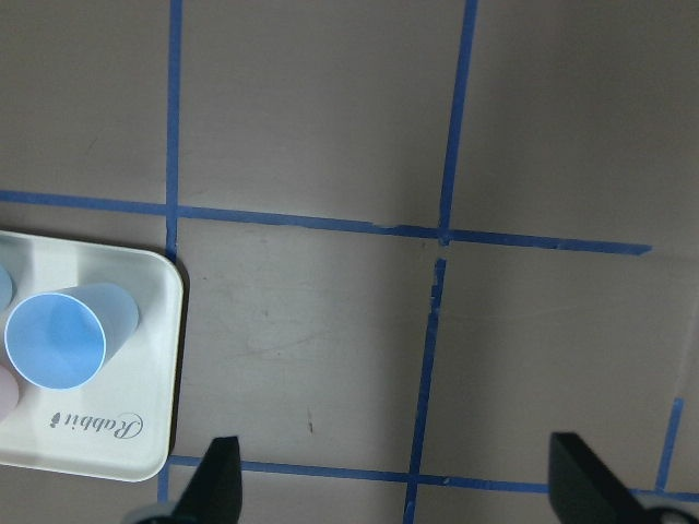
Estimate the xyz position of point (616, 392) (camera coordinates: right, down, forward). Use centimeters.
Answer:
(24.9, 12.1, 47.7)

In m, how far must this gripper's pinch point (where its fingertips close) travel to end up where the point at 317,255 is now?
0.30

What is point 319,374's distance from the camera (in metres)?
0.47

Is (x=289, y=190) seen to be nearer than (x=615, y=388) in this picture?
Yes

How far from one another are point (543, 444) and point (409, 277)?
0.693 ft

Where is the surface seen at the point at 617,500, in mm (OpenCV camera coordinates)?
(58, 52, 111)

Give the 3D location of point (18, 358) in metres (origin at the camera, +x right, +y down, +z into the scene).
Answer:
(-0.253, 0.072, 0.382)

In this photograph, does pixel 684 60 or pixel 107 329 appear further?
pixel 684 60

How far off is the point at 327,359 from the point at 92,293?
20.6 cm

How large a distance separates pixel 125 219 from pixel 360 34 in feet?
0.85

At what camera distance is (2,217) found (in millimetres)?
447

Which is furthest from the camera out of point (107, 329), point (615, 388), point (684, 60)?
point (615, 388)

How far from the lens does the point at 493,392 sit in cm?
47.7

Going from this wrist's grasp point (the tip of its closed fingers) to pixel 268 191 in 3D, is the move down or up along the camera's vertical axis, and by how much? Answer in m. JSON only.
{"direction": "up", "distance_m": 0.121}

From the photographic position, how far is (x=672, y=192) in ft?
1.45

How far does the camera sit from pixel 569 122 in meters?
0.43

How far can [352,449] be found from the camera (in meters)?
0.49

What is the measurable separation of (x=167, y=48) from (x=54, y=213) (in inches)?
6.91

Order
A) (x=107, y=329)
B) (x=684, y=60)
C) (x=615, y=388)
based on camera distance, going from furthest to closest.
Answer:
(x=615, y=388), (x=684, y=60), (x=107, y=329)

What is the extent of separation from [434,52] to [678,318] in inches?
12.83

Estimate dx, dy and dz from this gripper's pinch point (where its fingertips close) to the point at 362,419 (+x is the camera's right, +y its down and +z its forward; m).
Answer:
(-0.003, 0.091, 0.322)

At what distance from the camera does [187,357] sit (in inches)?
18.55

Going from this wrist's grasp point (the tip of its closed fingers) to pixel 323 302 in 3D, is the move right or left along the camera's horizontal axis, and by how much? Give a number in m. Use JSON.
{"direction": "left", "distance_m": 0.039}

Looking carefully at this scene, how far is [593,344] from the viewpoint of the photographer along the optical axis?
0.47 m

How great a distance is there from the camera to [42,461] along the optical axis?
0.49 metres

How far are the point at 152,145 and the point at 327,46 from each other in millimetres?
171

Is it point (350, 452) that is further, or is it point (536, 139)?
point (350, 452)
